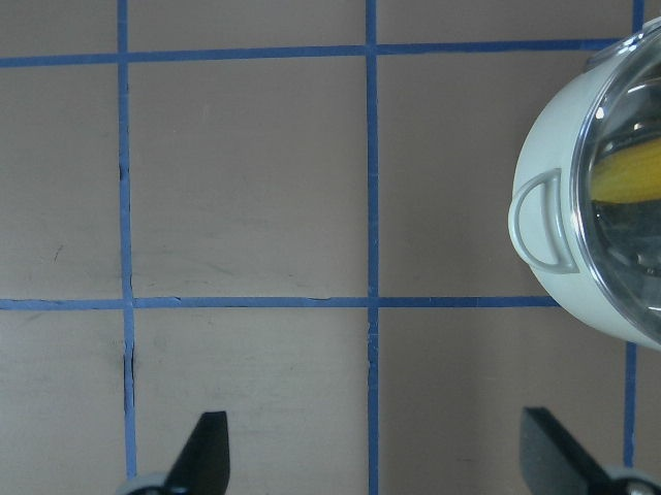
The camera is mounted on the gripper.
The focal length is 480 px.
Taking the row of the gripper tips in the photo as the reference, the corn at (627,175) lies above it.
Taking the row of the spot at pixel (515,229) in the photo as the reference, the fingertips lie below it.
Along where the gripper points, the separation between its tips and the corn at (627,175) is 8.0 in.
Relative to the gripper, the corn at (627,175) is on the right.
